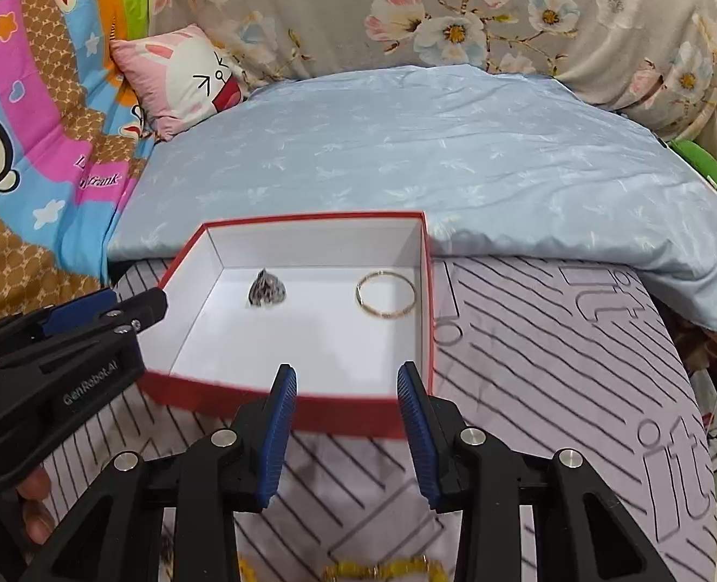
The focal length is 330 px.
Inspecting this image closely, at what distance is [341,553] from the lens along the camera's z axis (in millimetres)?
161

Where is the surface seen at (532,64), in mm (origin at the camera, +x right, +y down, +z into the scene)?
(549, -701, 763)

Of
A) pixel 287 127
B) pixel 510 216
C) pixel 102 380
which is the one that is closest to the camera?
pixel 102 380

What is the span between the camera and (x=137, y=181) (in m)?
0.523

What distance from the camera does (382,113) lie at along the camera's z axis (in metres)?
0.624

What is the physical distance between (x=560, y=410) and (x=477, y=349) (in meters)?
0.087

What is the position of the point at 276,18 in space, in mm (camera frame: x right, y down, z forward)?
(-233, -813, 730)

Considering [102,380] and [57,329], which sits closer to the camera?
[102,380]

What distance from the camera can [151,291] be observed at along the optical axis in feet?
0.513

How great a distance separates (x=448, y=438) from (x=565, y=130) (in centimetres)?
75.0

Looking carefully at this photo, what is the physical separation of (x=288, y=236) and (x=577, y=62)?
1043 mm

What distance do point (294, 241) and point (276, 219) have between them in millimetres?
29

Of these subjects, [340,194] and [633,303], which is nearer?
[633,303]

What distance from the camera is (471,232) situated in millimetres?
319

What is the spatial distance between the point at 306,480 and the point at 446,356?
143mm

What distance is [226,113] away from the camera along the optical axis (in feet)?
2.569

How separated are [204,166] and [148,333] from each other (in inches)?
14.76

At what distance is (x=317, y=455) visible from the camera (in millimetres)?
211

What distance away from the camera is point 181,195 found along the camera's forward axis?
44.2 cm

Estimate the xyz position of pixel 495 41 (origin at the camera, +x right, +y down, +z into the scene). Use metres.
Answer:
(0.417, -0.744, 0.736)

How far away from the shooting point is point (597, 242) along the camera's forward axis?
0.302 metres

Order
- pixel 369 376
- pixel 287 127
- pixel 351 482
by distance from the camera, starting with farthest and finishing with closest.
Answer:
pixel 287 127 → pixel 369 376 → pixel 351 482

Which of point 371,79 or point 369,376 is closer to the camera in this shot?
point 369,376
